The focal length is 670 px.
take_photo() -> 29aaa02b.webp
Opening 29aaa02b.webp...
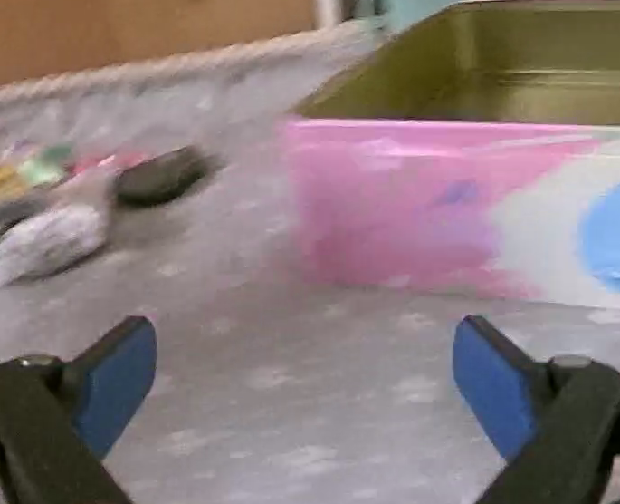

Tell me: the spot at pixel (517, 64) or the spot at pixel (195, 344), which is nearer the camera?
the spot at pixel (195, 344)
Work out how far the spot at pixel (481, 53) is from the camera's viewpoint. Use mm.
459 mm
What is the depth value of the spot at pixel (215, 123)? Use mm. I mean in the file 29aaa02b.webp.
517 mm
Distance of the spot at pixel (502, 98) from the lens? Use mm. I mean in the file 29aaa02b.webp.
446 mm
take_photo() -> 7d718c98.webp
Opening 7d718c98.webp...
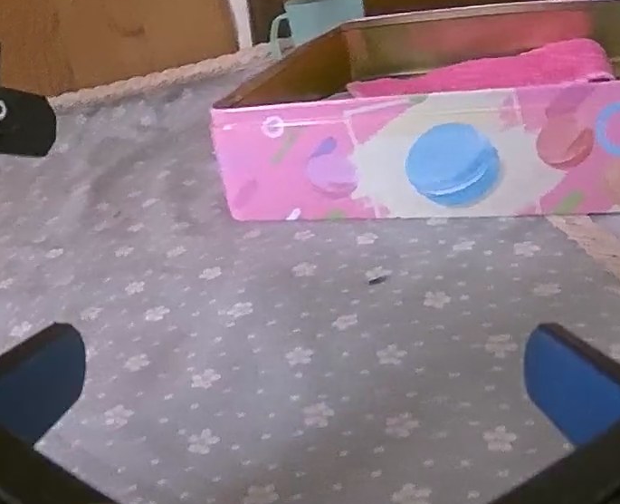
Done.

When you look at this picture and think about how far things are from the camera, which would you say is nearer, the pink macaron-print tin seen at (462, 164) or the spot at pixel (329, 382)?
the spot at pixel (329, 382)
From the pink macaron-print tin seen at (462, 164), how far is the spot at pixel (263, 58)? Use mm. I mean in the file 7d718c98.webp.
405 mm
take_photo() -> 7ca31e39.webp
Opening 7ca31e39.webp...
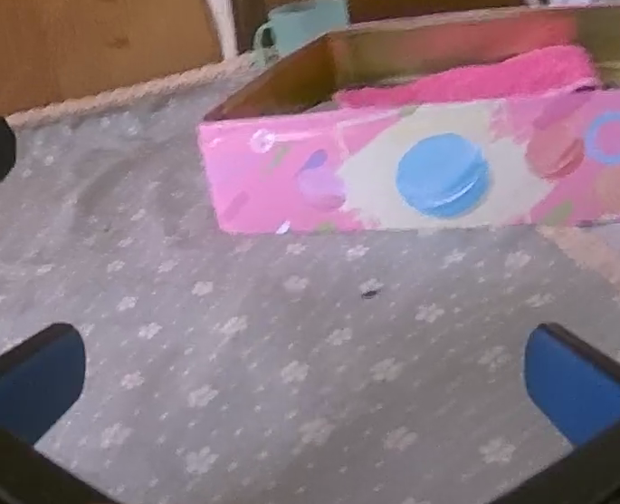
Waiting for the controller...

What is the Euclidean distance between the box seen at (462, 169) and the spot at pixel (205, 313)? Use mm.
147 mm
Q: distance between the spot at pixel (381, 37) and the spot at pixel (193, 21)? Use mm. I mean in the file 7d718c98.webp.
206 mm
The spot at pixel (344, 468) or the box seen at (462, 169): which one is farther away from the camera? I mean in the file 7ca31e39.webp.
the box seen at (462, 169)
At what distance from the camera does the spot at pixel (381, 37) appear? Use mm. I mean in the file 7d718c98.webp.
603 mm
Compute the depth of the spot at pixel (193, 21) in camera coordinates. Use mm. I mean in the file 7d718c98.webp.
669 mm
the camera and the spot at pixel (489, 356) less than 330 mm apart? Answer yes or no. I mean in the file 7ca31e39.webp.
yes
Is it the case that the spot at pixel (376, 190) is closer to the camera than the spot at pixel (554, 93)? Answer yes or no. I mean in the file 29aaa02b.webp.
yes
